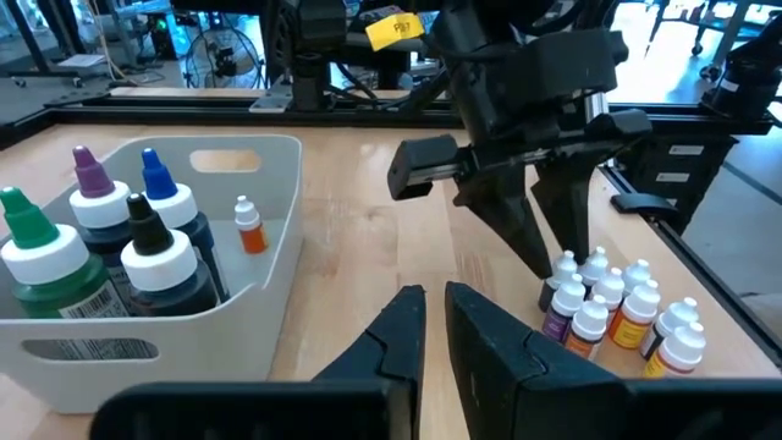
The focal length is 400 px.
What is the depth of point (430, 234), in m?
0.35
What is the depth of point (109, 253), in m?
0.20
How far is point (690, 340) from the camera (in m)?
0.20
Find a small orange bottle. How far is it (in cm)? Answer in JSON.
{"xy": [248, 215], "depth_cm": 30.1}
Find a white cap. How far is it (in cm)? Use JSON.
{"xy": [42, 264], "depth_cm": 17.0}
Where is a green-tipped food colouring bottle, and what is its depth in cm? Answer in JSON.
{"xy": [64, 289], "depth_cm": 17.8}
